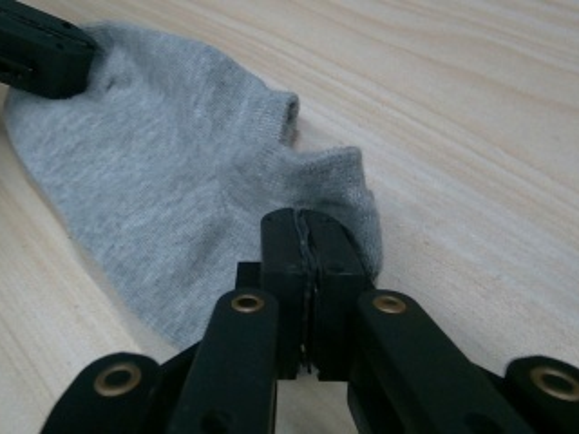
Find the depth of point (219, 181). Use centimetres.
12.1 cm

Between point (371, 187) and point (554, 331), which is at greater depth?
point (371, 187)

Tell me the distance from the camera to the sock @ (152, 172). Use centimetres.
12.9 cm

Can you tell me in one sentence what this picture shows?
A grey ankle sock lies flat on a light wood-grain surface, with black gripper fingers at the bottom and another black device touching the sock at the upper left.

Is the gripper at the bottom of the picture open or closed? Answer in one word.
Closed

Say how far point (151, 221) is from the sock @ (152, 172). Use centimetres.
2.2 cm

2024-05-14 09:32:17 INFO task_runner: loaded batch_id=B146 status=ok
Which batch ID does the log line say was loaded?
B146

